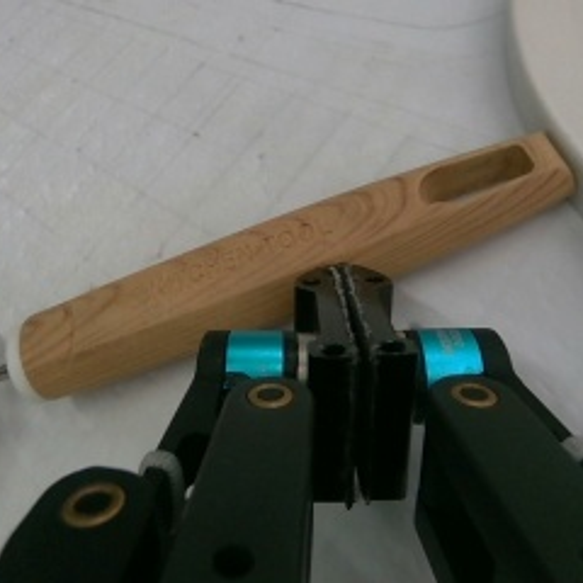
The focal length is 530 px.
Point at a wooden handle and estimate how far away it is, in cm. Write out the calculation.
Position in the image: (389, 224)
Endpoints: (22, 369), (559, 161)
Apparent span = √((559 - 22)² + (369 - 161)²) = 576 px
Real span ≈ 11.9 cm
Depth = focal length × real span / apparent span = 530 × 11.9 / 576 = 10.9 cm
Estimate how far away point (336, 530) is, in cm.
9.5
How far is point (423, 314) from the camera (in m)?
0.108
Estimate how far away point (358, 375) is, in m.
0.074
